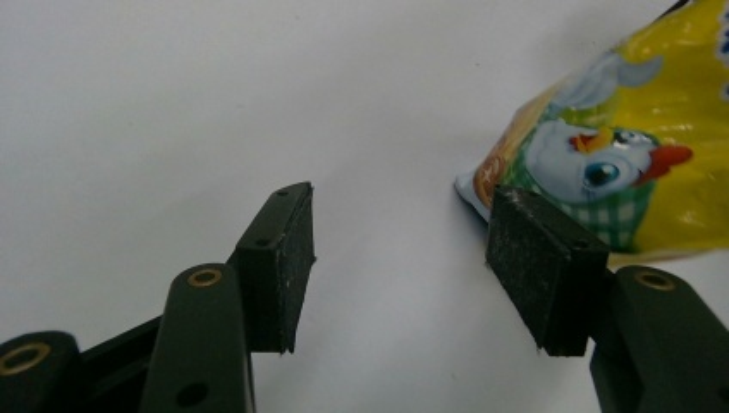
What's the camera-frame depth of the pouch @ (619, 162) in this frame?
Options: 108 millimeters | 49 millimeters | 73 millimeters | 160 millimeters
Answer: 108 millimeters
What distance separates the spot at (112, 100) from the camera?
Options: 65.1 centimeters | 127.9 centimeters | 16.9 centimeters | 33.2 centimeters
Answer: 16.9 centimeters
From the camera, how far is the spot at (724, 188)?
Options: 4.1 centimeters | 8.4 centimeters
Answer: 8.4 centimeters
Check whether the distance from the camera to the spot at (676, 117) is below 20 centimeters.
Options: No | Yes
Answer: Yes
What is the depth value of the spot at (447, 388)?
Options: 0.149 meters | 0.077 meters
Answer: 0.149 meters
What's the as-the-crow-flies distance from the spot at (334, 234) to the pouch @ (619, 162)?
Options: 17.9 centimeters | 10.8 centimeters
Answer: 10.8 centimeters
